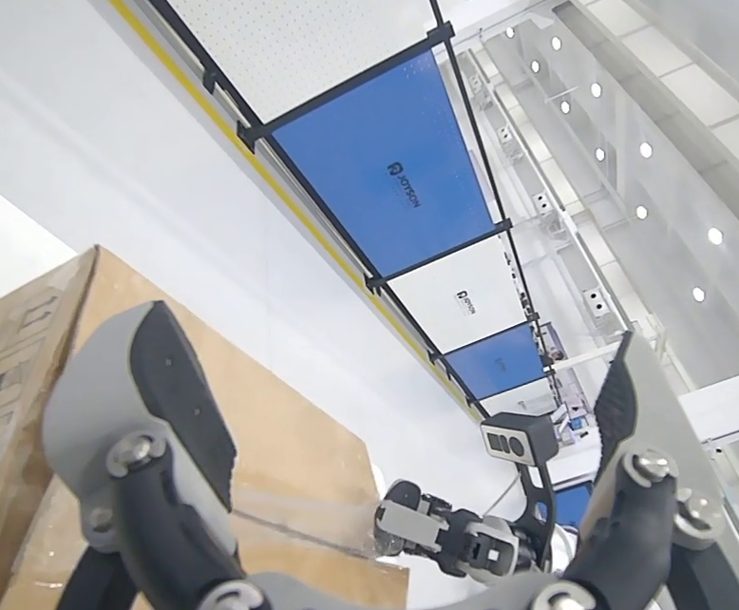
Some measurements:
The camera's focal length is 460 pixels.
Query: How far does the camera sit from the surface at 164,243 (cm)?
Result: approximately 151.1 centimeters
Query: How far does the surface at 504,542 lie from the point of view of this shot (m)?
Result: approximately 0.346 meters
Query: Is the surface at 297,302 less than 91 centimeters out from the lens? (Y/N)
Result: N
